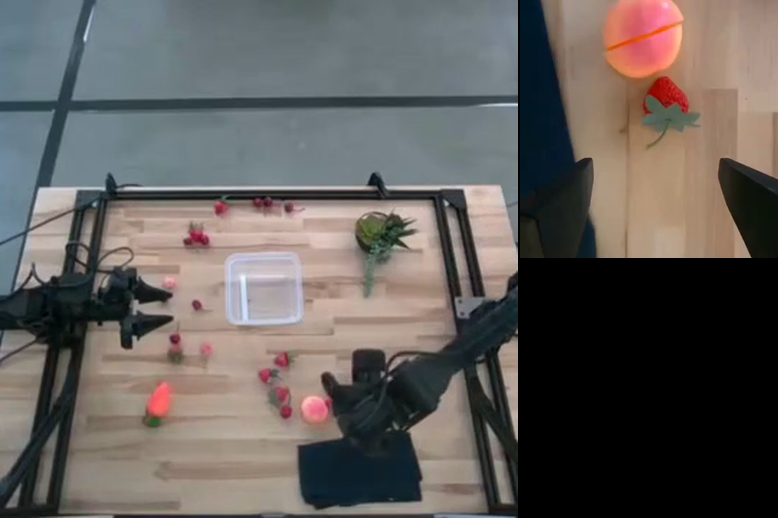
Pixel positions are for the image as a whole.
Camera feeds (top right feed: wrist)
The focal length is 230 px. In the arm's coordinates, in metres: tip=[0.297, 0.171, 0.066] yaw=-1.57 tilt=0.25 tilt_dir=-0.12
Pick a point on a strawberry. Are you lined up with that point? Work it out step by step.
Strawberry: pixel (664, 97)
Spot straight below the gripper: (650, 141)
Error right in the image ≈ 0.008 m
Error up in the image ≈ 0.035 m
Image right, in the arm's axes = (cos(yaw), sin(yaw)) = (cos(-1.57), sin(-1.57)) = (0.001, -1.000)
Image up, in the arm's axes = (-sin(yaw), cos(yaw)) = (1.000, 0.001)
Move = error right * image right + error up * image up = 0.008 * (0.001, -1.000) + 0.035 * (1.000, 0.001) = (0.035, -0.008) m
Goal = tip + move = (0.297, 0.171) + (0.035, -0.008) = (0.332, 0.163) m
Distance to move = sqrt(0.035^2 + (-0.008)^2) = 0.036 m
Lined up (within 0.02 m)? 0.036 >= 0.02, so no
